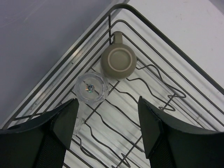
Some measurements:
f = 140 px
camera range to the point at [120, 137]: 29.7 centimetres
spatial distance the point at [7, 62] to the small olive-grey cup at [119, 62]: 15.5 centimetres
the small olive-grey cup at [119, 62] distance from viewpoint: 21.9 centimetres
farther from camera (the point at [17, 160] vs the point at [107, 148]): The point at [107, 148]
